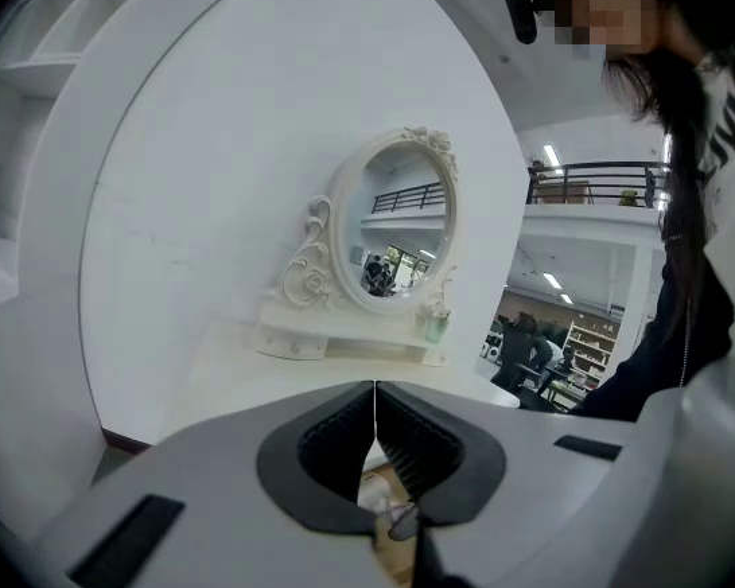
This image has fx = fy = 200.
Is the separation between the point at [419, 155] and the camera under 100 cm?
Yes.

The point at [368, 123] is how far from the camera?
53.6 cm.

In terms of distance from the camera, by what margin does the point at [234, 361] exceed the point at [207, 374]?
7.4 cm.

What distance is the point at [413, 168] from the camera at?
65.0 cm.

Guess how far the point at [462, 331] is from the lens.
98.3 cm.

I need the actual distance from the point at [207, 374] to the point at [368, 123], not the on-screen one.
79.6 cm.

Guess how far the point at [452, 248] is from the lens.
76.8 cm.

